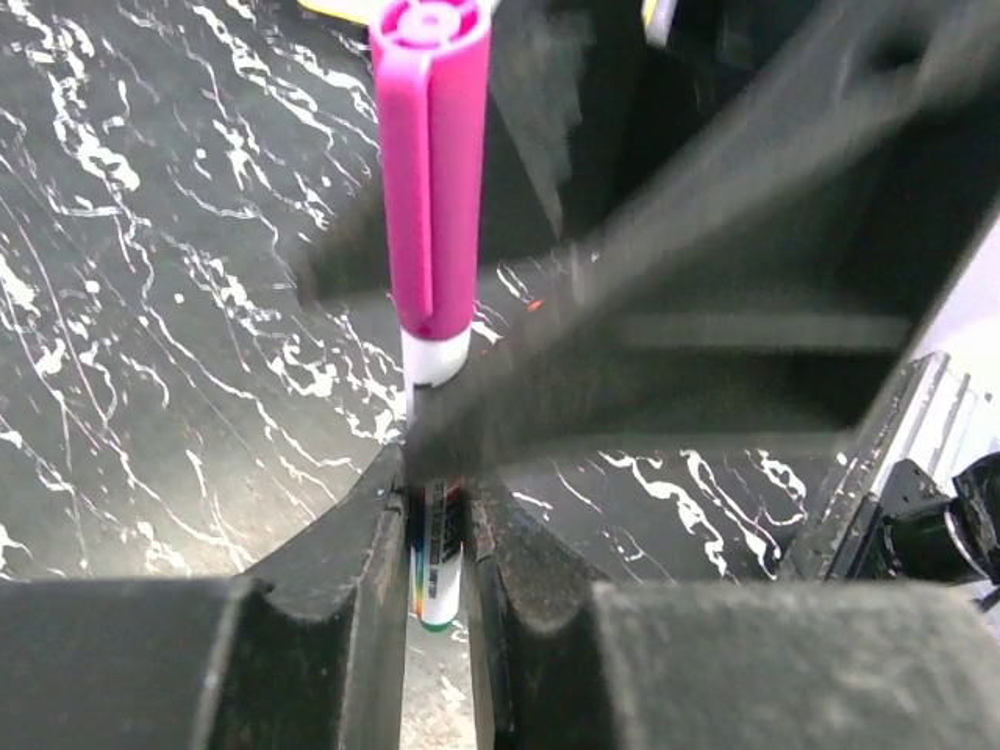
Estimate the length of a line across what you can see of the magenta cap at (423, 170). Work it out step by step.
True size ≈ 1.1 cm
Endpoints: (383, 170), (482, 170)
Size in the image = 482 - 383 = 99 px
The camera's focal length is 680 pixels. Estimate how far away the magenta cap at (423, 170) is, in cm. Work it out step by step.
Distance from the camera = focal length × true size / size in the image = 680 × 1.1 / 99 = 7.6 cm
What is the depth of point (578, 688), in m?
0.04
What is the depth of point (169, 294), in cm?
41.8
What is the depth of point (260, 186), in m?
0.49
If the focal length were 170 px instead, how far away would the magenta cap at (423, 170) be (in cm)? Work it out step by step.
Distance from the camera = focal length × true size / size in the image = 170 × 1.1 / 99 = 1.9 cm
